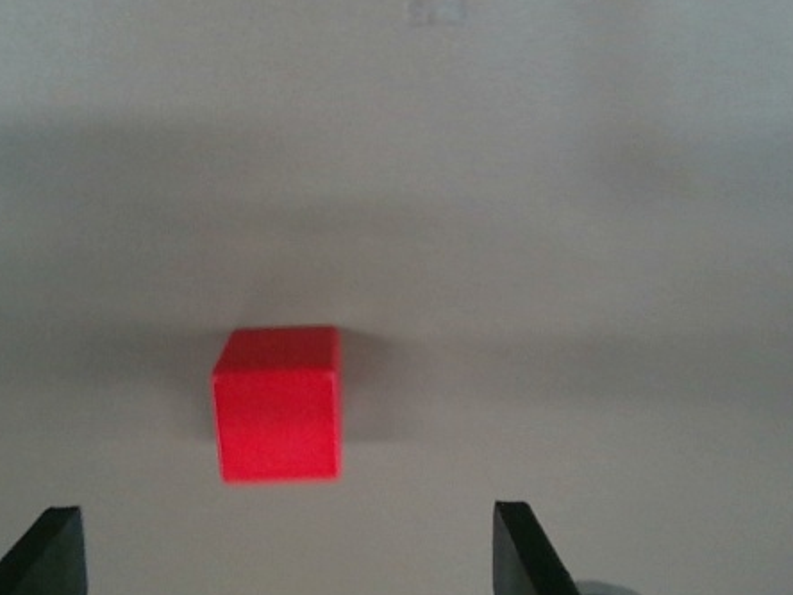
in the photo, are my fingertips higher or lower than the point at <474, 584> Higher.
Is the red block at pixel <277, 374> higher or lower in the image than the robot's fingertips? Higher.
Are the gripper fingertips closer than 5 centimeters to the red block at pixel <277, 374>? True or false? False.
